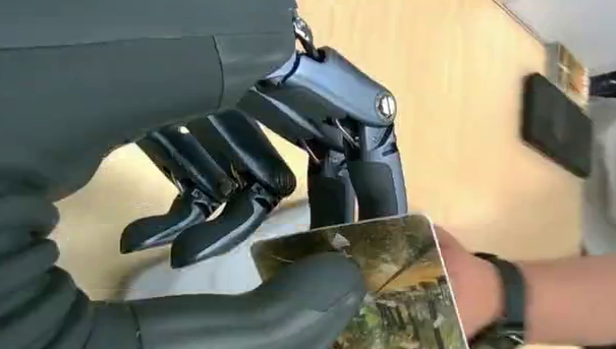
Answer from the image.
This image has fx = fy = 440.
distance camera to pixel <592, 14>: 42.0cm
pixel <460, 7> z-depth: 39.1cm
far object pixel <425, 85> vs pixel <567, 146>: pixel <567, 146>
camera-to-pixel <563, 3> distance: 41.6cm
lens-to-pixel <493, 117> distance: 41.1cm
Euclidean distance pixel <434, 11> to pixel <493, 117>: 11.7cm
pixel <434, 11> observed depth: 36.9cm
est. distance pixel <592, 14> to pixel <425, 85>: 21.8cm
